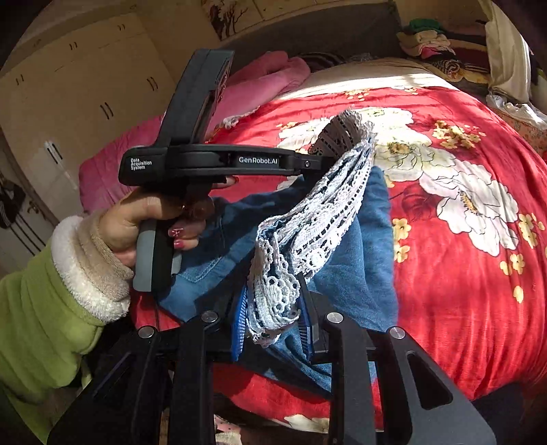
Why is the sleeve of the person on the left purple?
The sleeve isn't purple; it's green with a fluffy pale cuff.

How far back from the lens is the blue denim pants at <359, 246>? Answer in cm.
I'd estimate 16.3 centimeters.

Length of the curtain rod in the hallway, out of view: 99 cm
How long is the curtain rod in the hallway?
99 cm

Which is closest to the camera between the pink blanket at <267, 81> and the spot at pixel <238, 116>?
The nearer one is the spot at pixel <238, 116>.

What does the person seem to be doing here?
Handling clothes on a bed

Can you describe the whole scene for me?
A hand-held black gripper is holding a bunched black and white patterned cloth above blue clothing on a bed. The bed has a red cover with large white flowers, and a person in a green sleeve reaches in from the left. Pale cupboards and a stack of folded fabrics are in the background.

